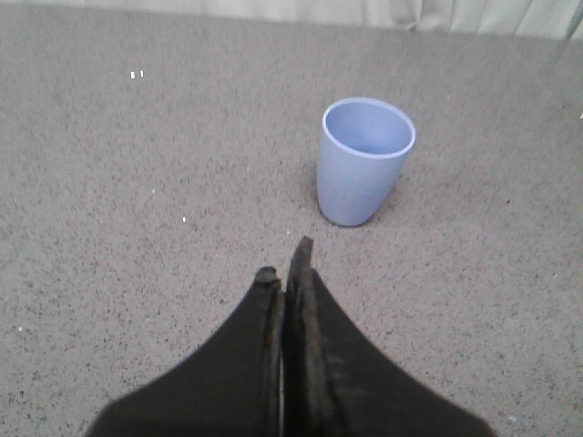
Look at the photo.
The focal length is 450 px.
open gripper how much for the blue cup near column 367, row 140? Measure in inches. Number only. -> 2.7
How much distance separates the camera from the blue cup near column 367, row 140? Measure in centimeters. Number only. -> 42.8
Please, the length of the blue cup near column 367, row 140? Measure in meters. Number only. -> 0.119
